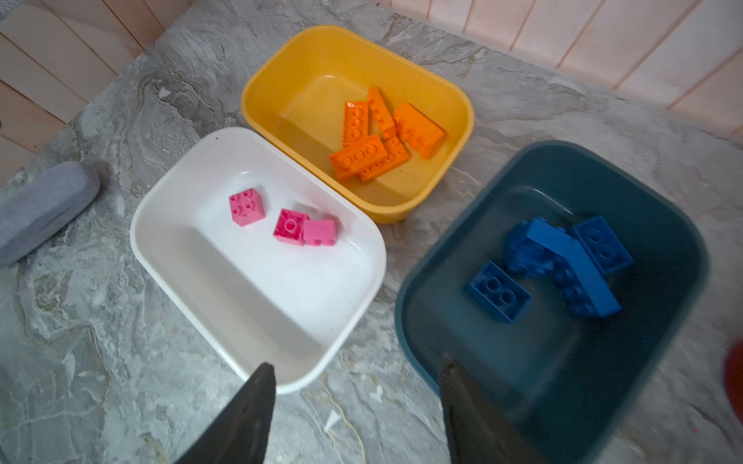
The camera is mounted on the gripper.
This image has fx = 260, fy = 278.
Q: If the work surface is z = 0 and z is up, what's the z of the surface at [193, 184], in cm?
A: 3.9 cm
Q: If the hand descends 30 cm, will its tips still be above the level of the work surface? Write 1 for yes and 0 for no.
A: 0
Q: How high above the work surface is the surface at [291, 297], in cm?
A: 0.0 cm
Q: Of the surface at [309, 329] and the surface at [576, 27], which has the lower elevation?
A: the surface at [309, 329]
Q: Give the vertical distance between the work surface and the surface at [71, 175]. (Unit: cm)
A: 3.2 cm
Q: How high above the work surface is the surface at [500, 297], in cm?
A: 2.3 cm
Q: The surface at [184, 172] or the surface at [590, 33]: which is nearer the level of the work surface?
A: the surface at [590, 33]
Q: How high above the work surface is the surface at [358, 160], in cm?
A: 2.3 cm
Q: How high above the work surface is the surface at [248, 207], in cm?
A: 2.3 cm
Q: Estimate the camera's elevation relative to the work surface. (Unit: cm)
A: 28.8 cm
